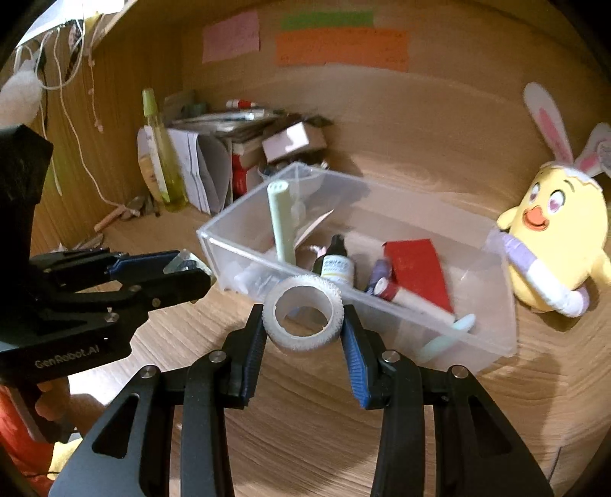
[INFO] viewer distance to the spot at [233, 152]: 317 mm.
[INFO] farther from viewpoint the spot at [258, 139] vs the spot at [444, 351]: The spot at [258, 139].
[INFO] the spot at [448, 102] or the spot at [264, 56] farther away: The spot at [264, 56].
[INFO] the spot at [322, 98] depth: 303 mm.
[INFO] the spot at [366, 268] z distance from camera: 255 mm.
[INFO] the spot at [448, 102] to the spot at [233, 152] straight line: 316 mm.
